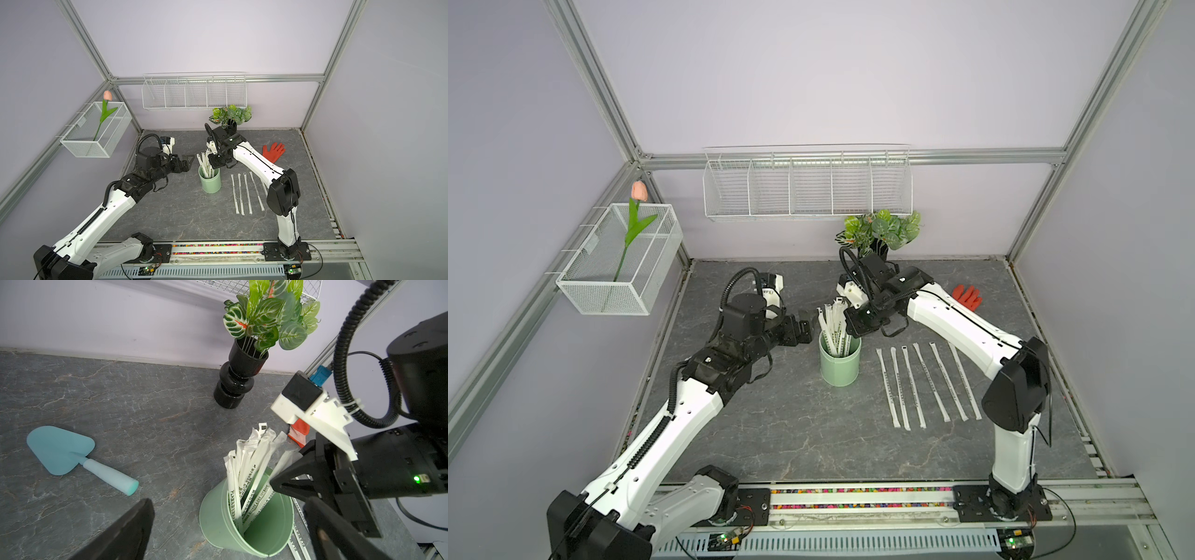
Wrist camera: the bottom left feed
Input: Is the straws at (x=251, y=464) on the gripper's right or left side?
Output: right
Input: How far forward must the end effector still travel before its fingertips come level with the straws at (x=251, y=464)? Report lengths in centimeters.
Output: 9.0 cm
